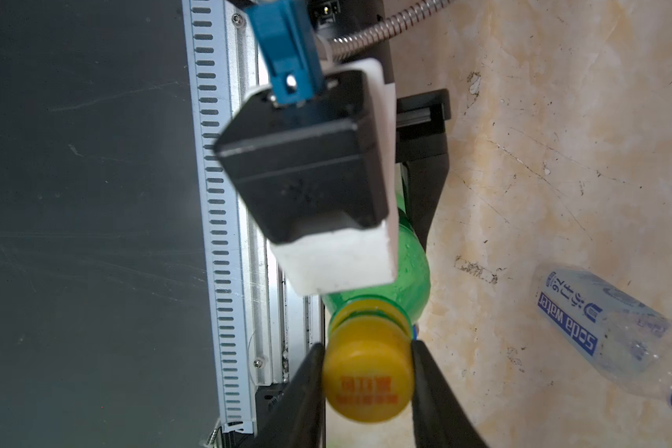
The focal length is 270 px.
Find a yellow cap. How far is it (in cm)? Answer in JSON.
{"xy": [367, 359], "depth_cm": 7.9}
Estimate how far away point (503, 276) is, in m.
0.314
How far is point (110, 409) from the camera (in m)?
0.341
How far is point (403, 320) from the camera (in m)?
0.094
